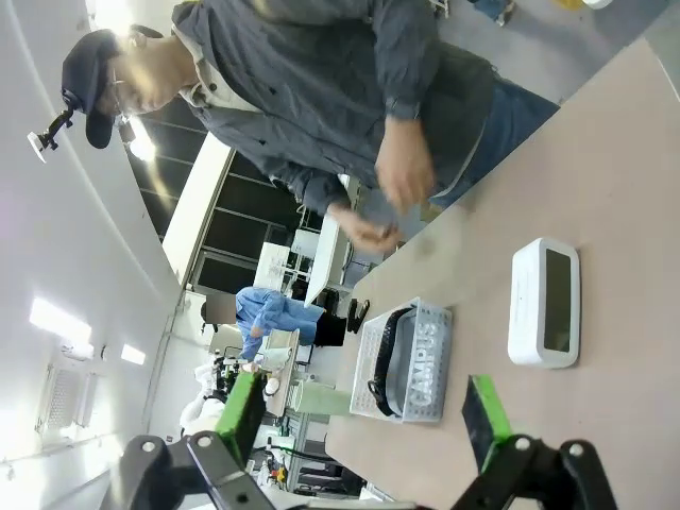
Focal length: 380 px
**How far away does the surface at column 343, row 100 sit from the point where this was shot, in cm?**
65.5 cm

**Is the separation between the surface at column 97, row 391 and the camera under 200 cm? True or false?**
false

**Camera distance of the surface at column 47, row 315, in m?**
2.176 m

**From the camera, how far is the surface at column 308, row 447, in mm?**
2173 mm

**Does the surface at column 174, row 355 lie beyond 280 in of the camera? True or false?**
false

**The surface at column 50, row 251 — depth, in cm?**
209.1 cm

